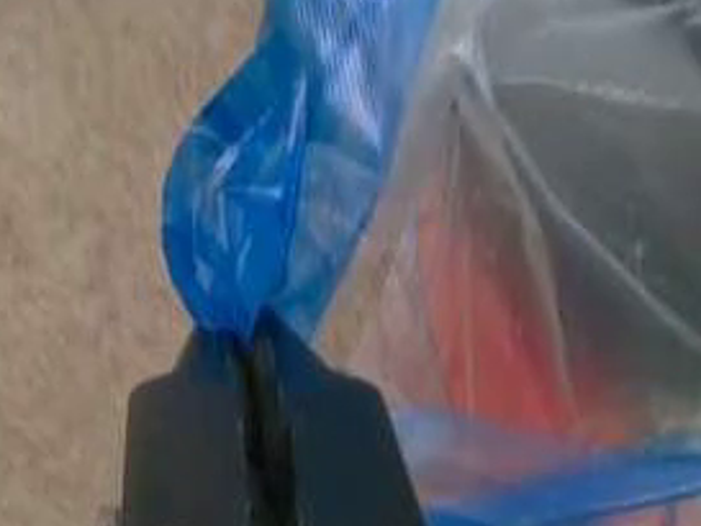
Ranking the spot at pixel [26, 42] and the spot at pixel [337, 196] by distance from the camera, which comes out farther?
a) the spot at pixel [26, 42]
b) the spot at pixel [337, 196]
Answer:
a
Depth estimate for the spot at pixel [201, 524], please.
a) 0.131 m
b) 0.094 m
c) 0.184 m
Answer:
b
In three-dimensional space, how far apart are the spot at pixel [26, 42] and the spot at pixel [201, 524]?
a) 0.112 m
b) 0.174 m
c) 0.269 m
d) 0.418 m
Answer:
d
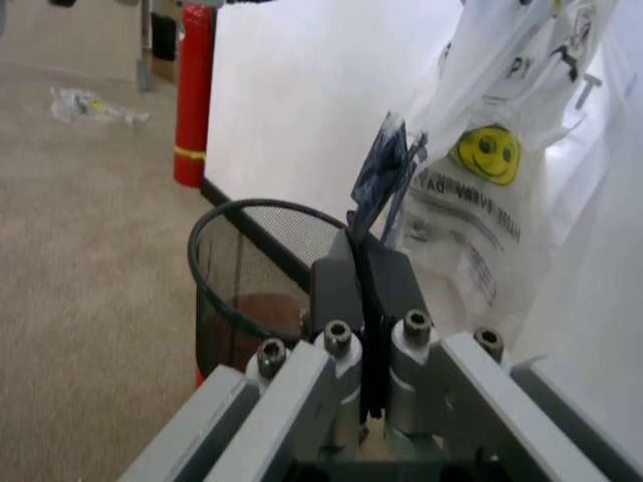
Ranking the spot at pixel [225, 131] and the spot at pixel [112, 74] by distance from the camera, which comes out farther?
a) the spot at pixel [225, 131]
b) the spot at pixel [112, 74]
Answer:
b
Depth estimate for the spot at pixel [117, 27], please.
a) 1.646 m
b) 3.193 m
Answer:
a
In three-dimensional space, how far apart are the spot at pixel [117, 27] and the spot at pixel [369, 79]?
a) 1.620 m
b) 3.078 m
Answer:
a
